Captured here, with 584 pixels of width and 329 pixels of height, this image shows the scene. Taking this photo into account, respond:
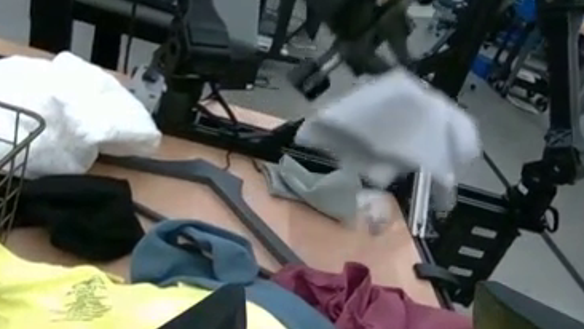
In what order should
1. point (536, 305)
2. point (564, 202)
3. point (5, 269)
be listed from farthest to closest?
point (564, 202) → point (5, 269) → point (536, 305)

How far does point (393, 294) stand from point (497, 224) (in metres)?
0.410

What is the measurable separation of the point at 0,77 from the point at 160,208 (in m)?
0.214

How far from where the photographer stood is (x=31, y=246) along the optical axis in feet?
1.583

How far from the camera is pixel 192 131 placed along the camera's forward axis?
774 millimetres

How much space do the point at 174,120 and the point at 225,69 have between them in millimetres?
106

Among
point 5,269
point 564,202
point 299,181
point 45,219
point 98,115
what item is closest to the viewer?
point 5,269

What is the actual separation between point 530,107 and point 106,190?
6100 mm

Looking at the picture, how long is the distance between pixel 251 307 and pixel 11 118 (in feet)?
0.934

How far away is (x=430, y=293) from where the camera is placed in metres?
0.622

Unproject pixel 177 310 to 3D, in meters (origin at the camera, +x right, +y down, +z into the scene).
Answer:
(-0.085, 0.110, 0.382)

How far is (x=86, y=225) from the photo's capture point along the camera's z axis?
48.7cm

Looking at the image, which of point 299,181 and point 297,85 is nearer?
point 297,85

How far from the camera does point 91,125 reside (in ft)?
1.819

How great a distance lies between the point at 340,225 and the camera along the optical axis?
27.55 inches

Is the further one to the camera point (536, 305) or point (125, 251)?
point (125, 251)

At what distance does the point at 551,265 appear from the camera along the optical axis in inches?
112.31

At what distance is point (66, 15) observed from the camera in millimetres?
1045

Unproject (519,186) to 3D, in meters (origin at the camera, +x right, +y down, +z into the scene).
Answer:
(0.401, 0.038, 0.894)

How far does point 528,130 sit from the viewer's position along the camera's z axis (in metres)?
5.120

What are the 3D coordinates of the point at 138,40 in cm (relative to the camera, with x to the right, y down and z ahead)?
(-31.0, -24.8, 107.7)

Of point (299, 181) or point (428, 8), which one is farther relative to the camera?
point (299, 181)

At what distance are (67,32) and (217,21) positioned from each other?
0.476m
